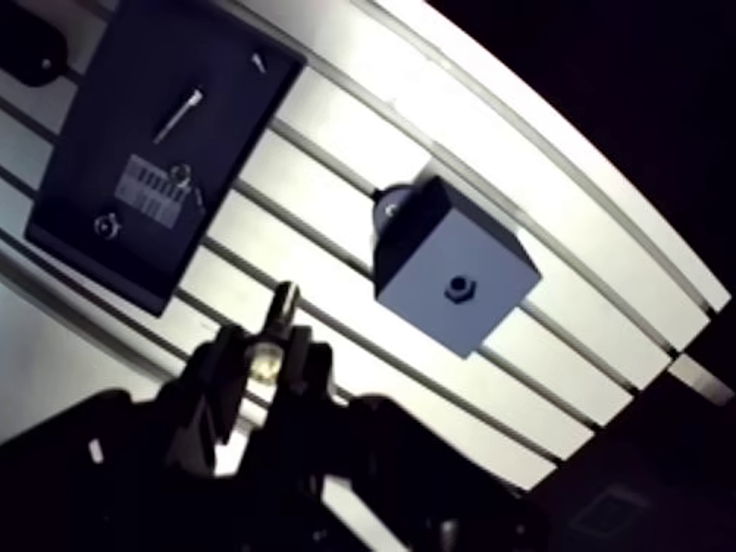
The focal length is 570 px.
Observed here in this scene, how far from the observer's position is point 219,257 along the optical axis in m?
0.403

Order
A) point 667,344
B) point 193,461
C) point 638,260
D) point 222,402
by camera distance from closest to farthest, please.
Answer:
point 193,461
point 222,402
point 638,260
point 667,344

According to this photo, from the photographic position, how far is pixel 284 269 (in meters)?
0.407

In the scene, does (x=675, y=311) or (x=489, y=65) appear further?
(x=675, y=311)

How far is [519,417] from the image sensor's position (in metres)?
0.467

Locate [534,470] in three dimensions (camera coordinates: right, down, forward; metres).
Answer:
(0.159, 0.185, 0.498)

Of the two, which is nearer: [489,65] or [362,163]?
[489,65]

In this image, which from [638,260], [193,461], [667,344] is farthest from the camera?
[667,344]

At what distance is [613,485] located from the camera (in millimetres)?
1859

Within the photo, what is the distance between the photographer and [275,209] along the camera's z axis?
1.290 ft

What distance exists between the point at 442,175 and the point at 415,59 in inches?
3.21

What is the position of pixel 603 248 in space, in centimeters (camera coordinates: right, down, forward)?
(17.8, -2.1, 40.0)

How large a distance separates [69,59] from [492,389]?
0.417 m

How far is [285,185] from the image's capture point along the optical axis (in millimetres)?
380

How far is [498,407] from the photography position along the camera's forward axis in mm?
463

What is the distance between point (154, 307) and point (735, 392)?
6.326 ft

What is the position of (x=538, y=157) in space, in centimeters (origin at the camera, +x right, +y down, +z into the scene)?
(11.7, -8.2, 37.1)

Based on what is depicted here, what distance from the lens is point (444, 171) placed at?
1.235ft

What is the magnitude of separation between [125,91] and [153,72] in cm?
2.4

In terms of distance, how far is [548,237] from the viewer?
405mm

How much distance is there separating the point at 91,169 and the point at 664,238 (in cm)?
43.2

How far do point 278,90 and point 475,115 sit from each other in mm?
130

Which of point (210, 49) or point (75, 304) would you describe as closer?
point (210, 49)
